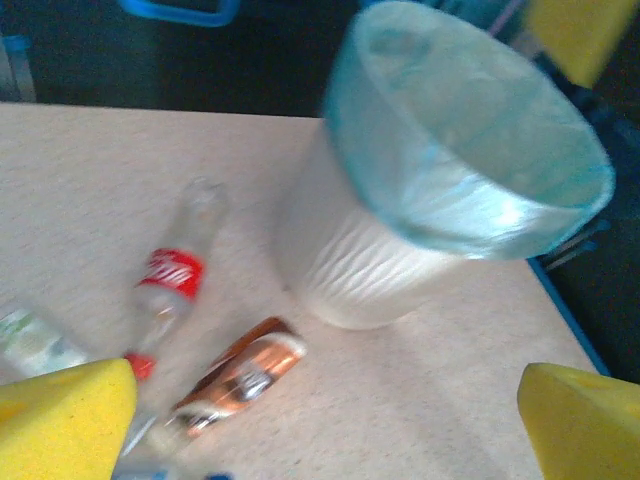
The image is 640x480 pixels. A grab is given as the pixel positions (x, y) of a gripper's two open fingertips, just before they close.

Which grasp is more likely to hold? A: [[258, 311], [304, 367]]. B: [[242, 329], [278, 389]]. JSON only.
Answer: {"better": "B", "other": "off_balance"}

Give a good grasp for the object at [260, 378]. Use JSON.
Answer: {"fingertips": [[198, 359], [243, 423]]}

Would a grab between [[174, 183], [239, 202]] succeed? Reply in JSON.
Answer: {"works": false, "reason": "off_balance"}

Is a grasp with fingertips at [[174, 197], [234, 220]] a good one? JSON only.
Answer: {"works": false, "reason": "off_balance"}

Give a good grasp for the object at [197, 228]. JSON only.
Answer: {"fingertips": [[142, 256], [211, 280]]}

